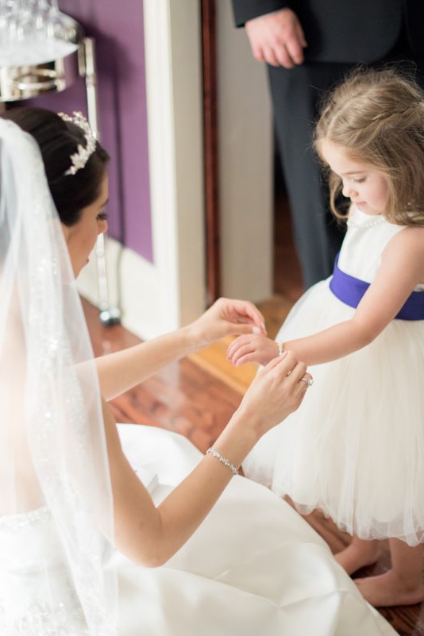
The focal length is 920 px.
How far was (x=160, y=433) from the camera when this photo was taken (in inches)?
74.9

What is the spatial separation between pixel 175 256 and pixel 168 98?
47 centimetres

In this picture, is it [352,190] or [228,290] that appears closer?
[352,190]

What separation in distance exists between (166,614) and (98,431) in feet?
1.21

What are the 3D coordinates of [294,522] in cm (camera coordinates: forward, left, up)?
(168, -15, -37)

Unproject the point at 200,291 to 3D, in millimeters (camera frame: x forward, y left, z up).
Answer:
(2899, 36, 85)

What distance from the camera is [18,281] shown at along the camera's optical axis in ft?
3.94

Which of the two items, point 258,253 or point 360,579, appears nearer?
point 360,579

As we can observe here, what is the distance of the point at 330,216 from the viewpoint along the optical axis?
7.51 feet

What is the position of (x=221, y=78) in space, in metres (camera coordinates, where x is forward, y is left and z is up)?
(2.71, -0.03, 0.70)

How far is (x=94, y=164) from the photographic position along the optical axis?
4.19 ft

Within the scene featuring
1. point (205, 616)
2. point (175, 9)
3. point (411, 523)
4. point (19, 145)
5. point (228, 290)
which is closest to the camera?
point (19, 145)

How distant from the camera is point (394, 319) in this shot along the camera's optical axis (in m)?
1.74

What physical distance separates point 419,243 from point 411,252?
0.02m

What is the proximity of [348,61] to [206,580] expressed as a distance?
1.24m

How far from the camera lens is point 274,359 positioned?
1502 millimetres

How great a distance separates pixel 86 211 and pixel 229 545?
656mm

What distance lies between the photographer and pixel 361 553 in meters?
1.97

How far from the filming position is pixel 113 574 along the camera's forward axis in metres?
1.30

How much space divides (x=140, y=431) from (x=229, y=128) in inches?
47.6

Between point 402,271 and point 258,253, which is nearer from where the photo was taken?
point 402,271

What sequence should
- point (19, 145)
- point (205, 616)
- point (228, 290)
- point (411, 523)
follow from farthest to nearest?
point (228, 290), point (411, 523), point (205, 616), point (19, 145)

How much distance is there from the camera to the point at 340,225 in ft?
7.47
